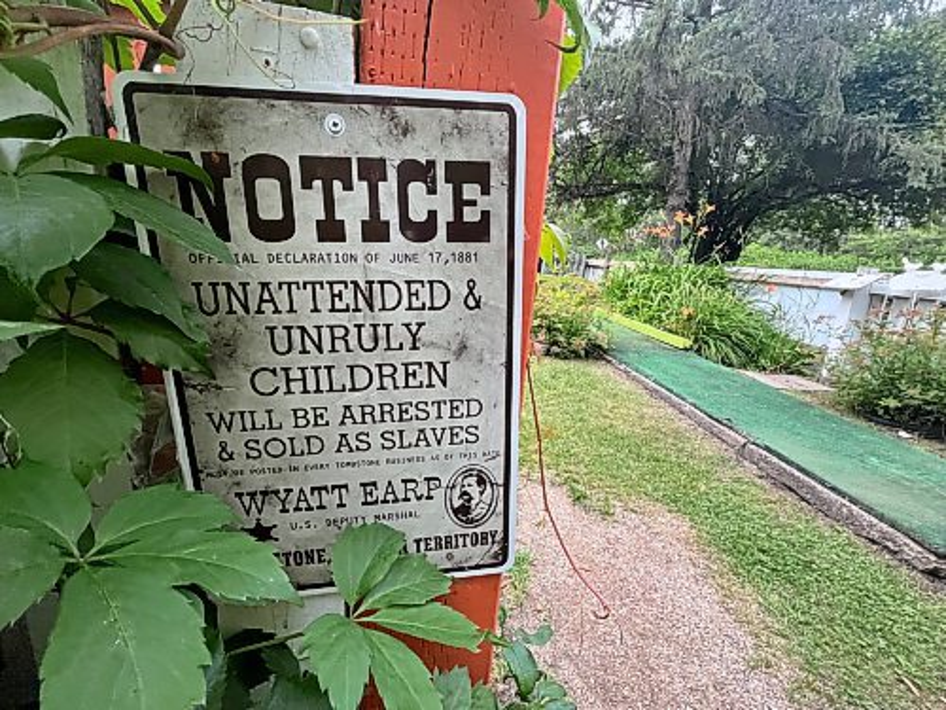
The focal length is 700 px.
(1) what depth is the green vine leaf near (210, 565) at
Measure in centimetres. No need to be exact.
Solution: 46 centimetres
(2) Depth reading at point (235, 466) (centimetres)? No need to be exact.
Solution: 61 centimetres
(3) Checking: how far is point (347, 84) from my camera right now (centimetres)? No need to be exact.
Solution: 56 centimetres
(4) What is the distance between the camera and point (222, 35) (centimetres)? No need to be exact.
Solution: 54 centimetres
(5) What depth does the camera see point (248, 78) at (centimetres)? No need to be exact.
Solution: 54 centimetres
(6) dist the green vine leaf near (210, 565) to point (235, 466) (centimetres)? No need to be exact.
Solution: 17 centimetres
